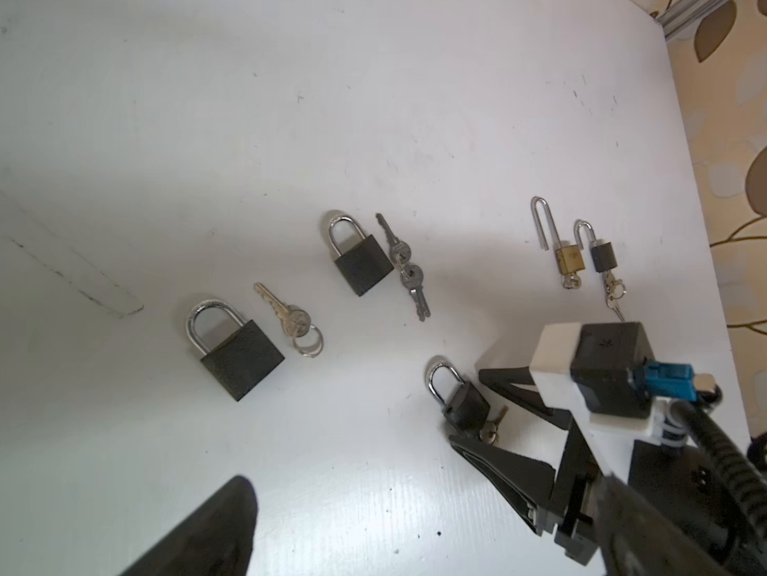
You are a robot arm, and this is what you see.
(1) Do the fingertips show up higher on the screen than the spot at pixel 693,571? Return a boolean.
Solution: true
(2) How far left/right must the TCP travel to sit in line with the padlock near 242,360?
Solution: left by 9.8 cm
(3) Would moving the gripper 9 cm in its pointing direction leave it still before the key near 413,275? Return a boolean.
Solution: true
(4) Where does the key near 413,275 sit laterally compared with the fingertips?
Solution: left by 0.8 cm
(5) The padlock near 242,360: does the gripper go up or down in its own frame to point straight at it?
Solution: down
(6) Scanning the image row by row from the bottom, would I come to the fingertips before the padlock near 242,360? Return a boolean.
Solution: true
